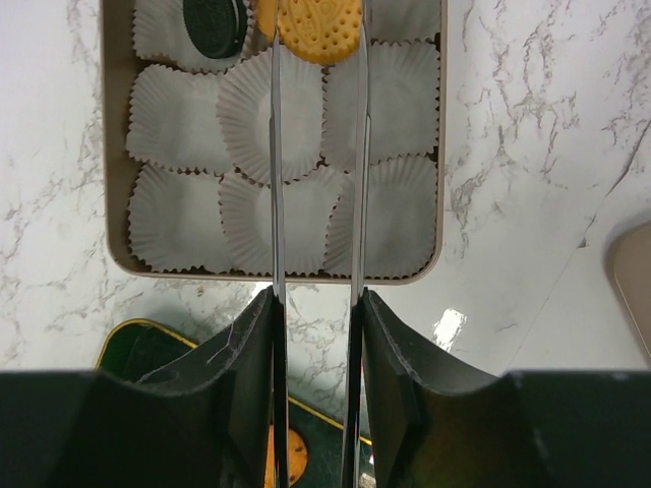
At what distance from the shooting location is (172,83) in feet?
0.834

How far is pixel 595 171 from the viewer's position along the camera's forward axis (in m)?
0.227

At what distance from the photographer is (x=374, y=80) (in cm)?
22.5

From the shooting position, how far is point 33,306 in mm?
306

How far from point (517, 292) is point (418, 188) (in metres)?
0.088

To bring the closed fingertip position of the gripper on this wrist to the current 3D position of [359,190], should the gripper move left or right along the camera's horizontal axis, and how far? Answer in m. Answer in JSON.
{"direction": "right", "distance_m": 0.022}

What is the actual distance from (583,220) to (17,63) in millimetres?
404

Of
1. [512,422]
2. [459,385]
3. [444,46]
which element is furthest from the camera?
[444,46]

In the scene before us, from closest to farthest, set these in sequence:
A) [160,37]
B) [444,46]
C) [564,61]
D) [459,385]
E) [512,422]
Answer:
[512,422] → [459,385] → [444,46] → [564,61] → [160,37]

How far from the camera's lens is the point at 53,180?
0.969 feet

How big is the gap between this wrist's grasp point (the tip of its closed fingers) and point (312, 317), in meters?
0.119

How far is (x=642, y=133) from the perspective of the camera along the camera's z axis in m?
0.222

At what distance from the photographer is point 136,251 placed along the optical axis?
0.783 ft

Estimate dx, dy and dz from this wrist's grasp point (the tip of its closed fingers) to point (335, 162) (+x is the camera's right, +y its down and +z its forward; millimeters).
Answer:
(9, -68, 79)

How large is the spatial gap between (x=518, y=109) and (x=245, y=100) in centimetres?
16.2

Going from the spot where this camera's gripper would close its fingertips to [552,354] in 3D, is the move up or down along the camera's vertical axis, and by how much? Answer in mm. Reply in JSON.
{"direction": "down", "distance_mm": 45}

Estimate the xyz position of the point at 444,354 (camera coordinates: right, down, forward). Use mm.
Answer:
(27, 24, 88)

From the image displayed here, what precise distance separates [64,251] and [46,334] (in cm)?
6.8

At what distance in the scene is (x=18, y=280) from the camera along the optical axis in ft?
1.007

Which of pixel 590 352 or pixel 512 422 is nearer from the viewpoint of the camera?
pixel 512 422

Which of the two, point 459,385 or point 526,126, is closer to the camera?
point 459,385

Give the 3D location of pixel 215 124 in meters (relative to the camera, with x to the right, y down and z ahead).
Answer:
(-0.072, -0.080, 0.265)

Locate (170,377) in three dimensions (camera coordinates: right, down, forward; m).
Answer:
(-0.027, 0.024, 0.071)

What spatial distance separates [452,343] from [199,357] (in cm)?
19.9

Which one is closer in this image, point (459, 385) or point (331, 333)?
point (459, 385)

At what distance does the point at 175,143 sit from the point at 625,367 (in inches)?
12.36

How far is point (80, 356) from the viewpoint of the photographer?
0.987ft
